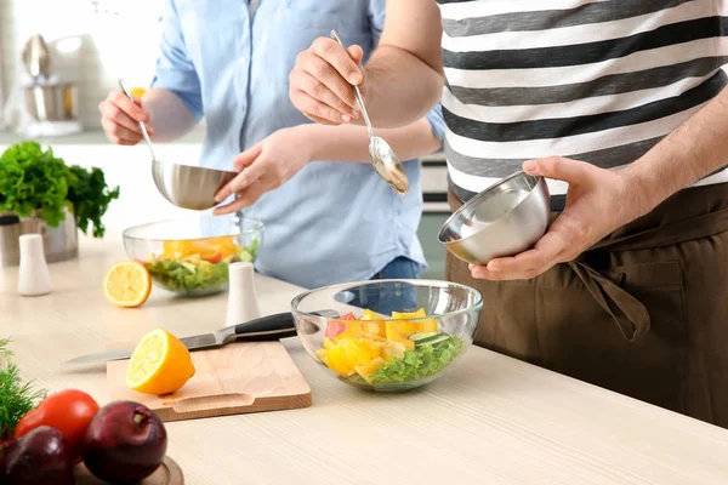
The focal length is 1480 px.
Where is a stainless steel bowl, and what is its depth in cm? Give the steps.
Pixel: (499, 220)
Endpoints: (447, 249), (547, 192)
Span in pixels = sqrt((547 - 447)^2 + (249 - 192)^2) = 115 px
Physical span ≈ 11.8 cm
Distance = focal length * physical span / span in pixels = 1480 * 11.8 / 115 = 151.9 cm
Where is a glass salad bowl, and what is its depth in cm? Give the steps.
Pixel: (388, 329)
Endpoints: (299, 334), (476, 326)
Span in pixels = sqrt((476 - 299)^2 + (334 - 326)^2) = 177 px
Physical span ≈ 18.4 cm
Distance = focal length * physical span / span in pixels = 1480 * 18.4 / 177 = 153.9 cm
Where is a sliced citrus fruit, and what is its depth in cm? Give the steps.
Pixel: (159, 364)
Endpoints: (129, 387), (183, 346)
Span in pixels = sqrt((183 - 129)^2 + (387 - 346)^2) = 68 px
Physical span ≈ 7.0 cm
Distance = focal length * physical span / span in pixels = 1480 * 7.0 / 68 = 152.4 cm
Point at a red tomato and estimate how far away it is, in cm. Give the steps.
Pixel: (62, 417)
Endpoints: (17, 424), (97, 411)
Span in pixels = sqrt((97 - 17)^2 + (424 - 411)^2) = 81 px
Physical span ≈ 6.9 cm
Distance = focal length * physical span / span in pixels = 1480 * 6.9 / 81 = 126.1 cm
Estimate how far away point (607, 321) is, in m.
1.790
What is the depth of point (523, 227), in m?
1.490
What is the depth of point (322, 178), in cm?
234.9
